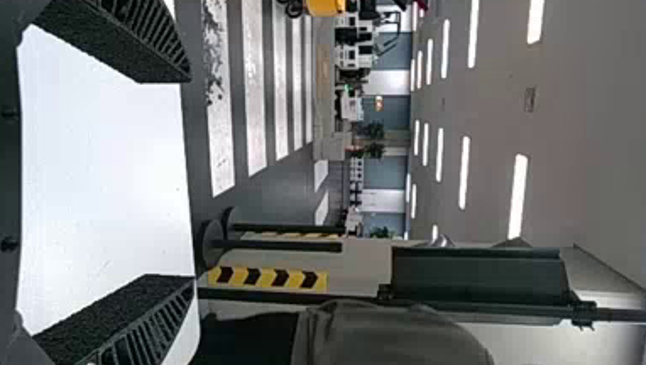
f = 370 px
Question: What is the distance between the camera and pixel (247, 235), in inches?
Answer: About 118.2 inches from the camera.

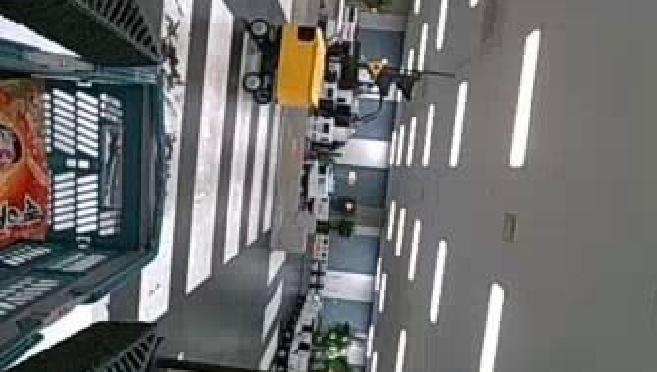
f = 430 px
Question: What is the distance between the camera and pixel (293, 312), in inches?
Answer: About 439.3 inches from the camera.

